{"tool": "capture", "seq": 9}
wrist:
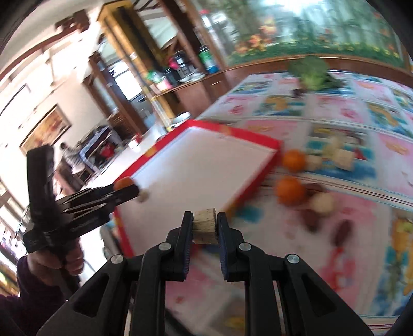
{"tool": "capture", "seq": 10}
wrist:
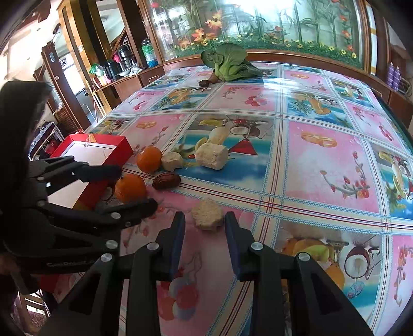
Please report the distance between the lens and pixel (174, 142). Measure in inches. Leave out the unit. 8.7
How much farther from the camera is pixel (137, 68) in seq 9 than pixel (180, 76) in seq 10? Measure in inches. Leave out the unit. 47.4
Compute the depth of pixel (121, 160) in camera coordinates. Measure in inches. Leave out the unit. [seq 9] 117.5
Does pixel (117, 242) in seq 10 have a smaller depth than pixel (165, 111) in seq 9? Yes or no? yes
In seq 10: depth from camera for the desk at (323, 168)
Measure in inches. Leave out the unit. 5.4
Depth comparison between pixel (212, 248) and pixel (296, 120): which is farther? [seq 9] pixel (296, 120)
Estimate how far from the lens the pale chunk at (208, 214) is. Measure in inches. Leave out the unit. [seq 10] 4.8
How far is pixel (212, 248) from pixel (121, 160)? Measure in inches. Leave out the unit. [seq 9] 130.9
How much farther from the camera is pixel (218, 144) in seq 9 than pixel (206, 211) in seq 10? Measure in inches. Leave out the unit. 7.2
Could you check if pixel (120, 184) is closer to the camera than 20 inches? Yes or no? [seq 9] yes
